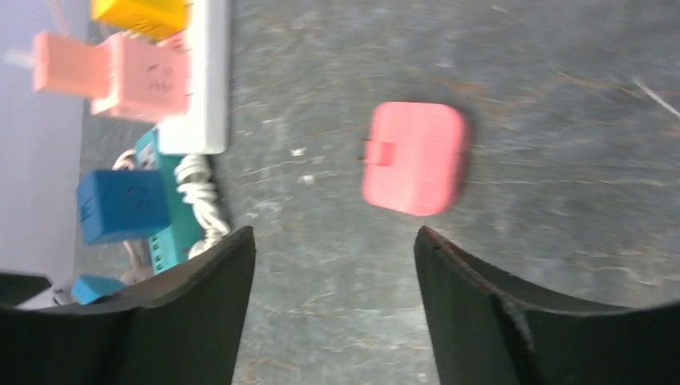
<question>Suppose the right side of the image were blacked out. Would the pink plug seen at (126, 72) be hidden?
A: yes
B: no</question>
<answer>B: no</answer>
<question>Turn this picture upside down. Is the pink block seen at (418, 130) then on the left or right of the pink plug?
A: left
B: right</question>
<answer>A: left</answer>
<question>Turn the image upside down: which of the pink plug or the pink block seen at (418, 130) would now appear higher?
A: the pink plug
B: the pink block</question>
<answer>B: the pink block</answer>
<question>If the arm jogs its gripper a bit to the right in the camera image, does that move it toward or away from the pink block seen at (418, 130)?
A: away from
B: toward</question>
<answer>B: toward</answer>
